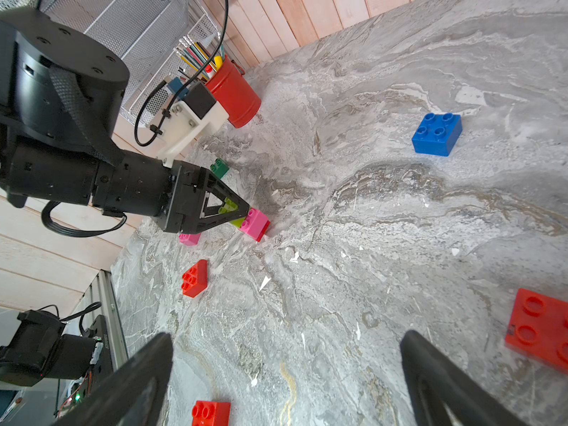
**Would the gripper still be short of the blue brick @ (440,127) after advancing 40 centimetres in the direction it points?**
nope

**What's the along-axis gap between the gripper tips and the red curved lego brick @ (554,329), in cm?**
2.8 centimetres

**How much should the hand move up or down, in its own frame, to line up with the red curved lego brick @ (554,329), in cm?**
2.5 centimetres down

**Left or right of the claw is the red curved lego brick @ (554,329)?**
right

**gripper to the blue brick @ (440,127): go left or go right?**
right

